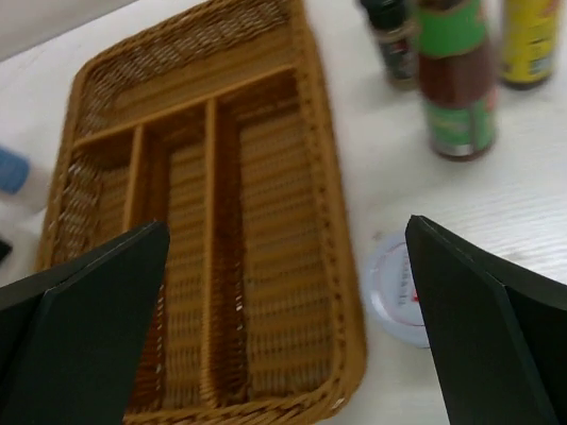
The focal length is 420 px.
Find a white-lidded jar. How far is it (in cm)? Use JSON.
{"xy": [396, 288], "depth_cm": 22.2}
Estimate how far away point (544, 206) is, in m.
0.296
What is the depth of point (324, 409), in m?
0.241
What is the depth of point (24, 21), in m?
0.698
